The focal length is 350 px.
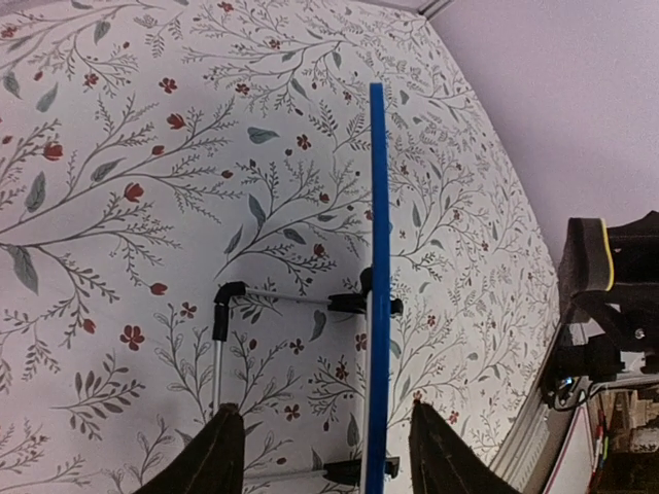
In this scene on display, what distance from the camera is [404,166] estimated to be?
0.419 metres

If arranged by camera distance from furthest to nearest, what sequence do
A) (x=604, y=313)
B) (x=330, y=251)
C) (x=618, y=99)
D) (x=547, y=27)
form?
(x=547, y=27)
(x=618, y=99)
(x=330, y=251)
(x=604, y=313)

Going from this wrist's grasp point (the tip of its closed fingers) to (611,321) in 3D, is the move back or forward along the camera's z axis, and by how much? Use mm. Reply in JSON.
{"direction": "forward", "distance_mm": 59}

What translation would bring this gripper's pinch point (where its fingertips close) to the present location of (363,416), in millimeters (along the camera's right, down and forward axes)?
(34, 108, 201)

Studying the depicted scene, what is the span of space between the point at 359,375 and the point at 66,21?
0.434 metres

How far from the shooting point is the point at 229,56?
0.314 m

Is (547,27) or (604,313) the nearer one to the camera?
(604,313)

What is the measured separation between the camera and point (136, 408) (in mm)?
195

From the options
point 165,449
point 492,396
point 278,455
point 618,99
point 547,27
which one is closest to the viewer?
point 165,449

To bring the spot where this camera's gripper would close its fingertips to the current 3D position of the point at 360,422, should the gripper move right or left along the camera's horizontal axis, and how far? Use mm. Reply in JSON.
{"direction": "right", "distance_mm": 31}

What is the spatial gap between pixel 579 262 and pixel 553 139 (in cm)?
61.4

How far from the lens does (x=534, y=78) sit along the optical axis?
57.4 cm

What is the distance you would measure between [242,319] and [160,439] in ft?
0.362

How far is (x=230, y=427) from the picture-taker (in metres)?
0.080

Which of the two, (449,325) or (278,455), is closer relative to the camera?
(278,455)

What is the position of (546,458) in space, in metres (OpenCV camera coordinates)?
(0.401, 0.394, 0.469)

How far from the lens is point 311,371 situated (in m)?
0.277

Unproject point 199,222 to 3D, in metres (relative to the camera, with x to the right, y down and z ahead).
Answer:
(-0.097, -0.015, 0.257)

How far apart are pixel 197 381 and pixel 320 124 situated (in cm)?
27.5

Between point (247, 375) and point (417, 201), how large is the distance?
0.283 metres

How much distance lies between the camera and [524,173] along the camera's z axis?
0.667 m

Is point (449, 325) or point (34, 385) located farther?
point (449, 325)

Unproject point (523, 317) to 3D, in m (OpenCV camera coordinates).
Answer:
(0.326, 0.124, 0.510)

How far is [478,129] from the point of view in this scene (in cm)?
59.0

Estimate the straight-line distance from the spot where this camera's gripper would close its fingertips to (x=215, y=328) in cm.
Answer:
16.8

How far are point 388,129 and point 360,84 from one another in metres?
0.069

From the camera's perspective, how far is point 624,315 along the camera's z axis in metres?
0.154
